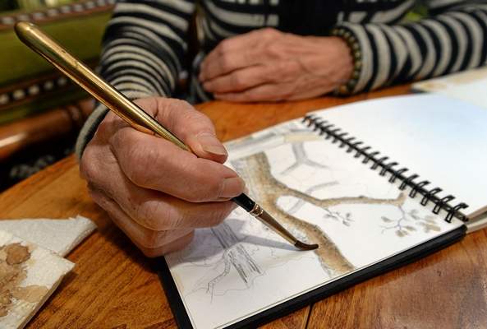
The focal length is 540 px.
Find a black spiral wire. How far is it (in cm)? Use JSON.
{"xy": [388, 169], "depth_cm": 32.7}
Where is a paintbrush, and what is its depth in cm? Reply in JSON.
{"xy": [128, 110], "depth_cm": 25.0}
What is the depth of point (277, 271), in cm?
26.7
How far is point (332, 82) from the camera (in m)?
0.461
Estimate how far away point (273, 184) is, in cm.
32.6
